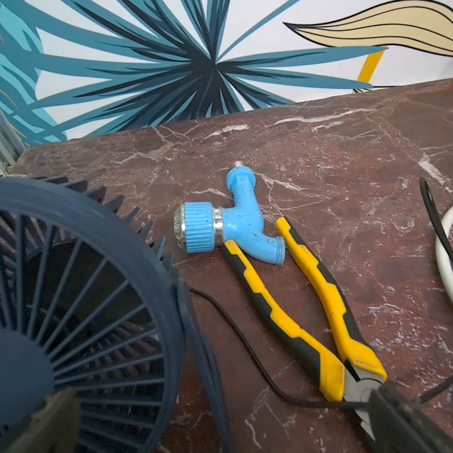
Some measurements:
Input: tool tip to the blue tap fitting at pixel (206, 224), distance please
Report lengths in cm. Answer in a sentence.
Output: The gap between the jaw tips and the blue tap fitting at pixel (206, 224) is about 14.3cm.
